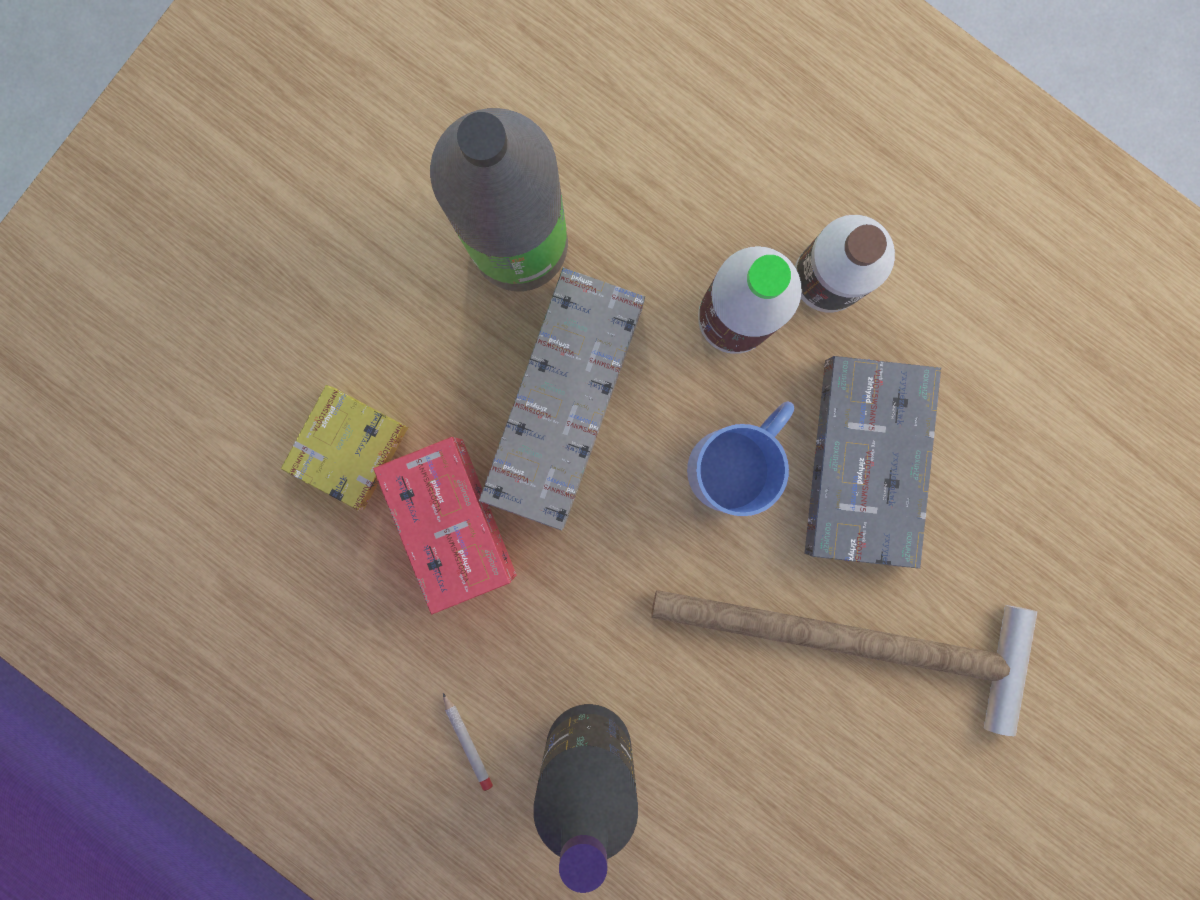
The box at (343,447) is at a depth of 95 cm.
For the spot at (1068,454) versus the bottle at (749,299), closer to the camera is the bottle at (749,299).
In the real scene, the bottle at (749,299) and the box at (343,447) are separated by 38 cm, point to point.
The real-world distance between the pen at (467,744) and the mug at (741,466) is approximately 35 cm.
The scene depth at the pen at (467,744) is 96 cm.
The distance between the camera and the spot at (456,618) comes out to 98 cm.
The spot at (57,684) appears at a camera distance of 98 cm.
